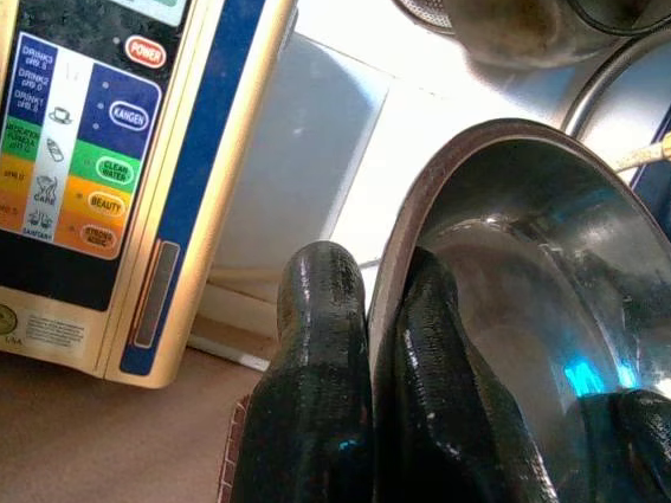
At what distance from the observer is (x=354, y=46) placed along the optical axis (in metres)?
0.425

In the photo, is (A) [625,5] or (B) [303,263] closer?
(B) [303,263]

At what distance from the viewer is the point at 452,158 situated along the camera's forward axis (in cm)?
11.1

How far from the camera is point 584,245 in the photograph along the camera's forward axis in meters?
0.185

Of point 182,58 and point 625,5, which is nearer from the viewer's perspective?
point 182,58

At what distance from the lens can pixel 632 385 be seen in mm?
186

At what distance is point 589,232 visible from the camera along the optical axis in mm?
182

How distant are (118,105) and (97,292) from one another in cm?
10.5

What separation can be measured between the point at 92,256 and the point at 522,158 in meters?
0.227

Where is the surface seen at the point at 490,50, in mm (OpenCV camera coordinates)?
(127, -165, 394)

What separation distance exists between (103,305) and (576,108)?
0.442 m

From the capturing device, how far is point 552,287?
0.184m

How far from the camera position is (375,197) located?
1.517ft

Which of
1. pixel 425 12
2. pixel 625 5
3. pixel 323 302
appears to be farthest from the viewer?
pixel 425 12

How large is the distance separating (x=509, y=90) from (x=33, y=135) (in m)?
0.394

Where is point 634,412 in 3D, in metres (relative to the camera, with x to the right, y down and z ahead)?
(0.092, 0.050, 0.146)

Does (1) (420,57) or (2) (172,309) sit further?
(1) (420,57)

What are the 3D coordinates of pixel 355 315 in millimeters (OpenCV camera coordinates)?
(3, 10, 77)

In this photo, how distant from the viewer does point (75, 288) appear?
0.268m

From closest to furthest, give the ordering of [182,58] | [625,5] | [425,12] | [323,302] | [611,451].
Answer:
[323,302], [611,451], [182,58], [625,5], [425,12]

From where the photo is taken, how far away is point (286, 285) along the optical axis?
0.313 feet

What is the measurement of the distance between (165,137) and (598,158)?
0.671ft

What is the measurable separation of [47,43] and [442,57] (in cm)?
32.4
